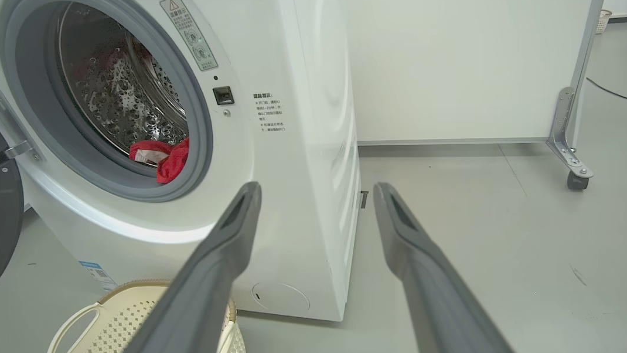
What's the distance from my viewpoint to the clothes at x=165, y=159 (millimetres)?
495
what is distance of point x=297, y=236 to the camera
(in millimetres)
405
What depth does the camera see point x=361, y=254 at (millimetres)?
678
How far is the clothes at x=165, y=159 to point x=472, y=97 (millimetres)?
802
Please determine how far apart point x=320, y=165 and point x=297, y=236 are. (in millimetres)
107
